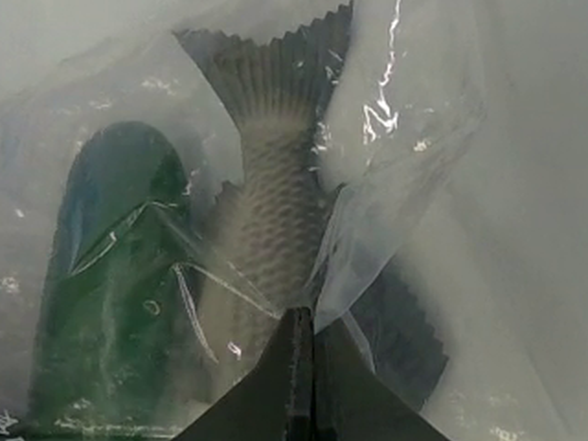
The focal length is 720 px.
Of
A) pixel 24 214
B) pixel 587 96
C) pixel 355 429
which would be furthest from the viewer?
pixel 24 214

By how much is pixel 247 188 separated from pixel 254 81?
0.035 meters

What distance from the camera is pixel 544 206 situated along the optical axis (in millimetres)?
199

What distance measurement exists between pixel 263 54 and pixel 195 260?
71 mm

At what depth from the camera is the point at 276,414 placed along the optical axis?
91mm

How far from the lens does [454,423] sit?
0.680 ft

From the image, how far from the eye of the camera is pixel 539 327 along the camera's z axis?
0.650ft

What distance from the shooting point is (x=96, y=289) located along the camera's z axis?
0.251 metres

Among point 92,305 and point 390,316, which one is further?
point 92,305

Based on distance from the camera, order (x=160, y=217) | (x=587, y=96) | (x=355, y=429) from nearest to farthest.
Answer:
(x=355, y=429)
(x=587, y=96)
(x=160, y=217)

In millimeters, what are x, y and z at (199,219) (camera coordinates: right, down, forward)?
(-31, 0, 242)

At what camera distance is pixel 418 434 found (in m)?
0.085

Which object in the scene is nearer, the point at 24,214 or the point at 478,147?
the point at 478,147

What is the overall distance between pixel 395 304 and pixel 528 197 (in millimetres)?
50

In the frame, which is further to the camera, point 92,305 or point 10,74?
point 10,74

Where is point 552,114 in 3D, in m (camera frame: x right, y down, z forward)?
(0.072, -0.030, 0.200)

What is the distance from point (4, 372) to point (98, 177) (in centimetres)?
7.8

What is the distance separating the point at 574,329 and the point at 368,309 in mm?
61

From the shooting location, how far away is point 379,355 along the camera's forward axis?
0.220 metres

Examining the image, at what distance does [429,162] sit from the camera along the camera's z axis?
0.699ft

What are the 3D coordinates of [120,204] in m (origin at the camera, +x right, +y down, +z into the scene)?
(-0.060, -0.005, 0.252)

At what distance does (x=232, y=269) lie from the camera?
0.232 metres

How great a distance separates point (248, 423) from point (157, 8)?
0.205 meters
